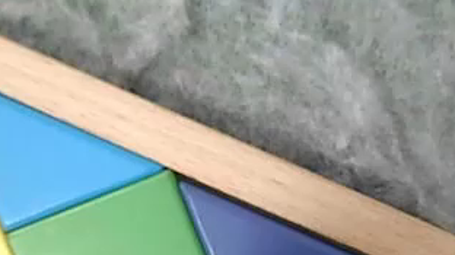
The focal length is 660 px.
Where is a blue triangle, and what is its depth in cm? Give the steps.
Location: (40, 166)
Opposite edges: (1, 223), (48, 117)
Apparent size = sqrt((48 - 1)^2 + (223 - 117)^2) = 116 px
True size ≈ 2.3 cm
Depth = focal length * true size / apparent size = 660 * 2.3 / 116 = 13.1 cm
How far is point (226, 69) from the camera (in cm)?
13.8
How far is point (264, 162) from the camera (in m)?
0.13
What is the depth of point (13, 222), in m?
0.13
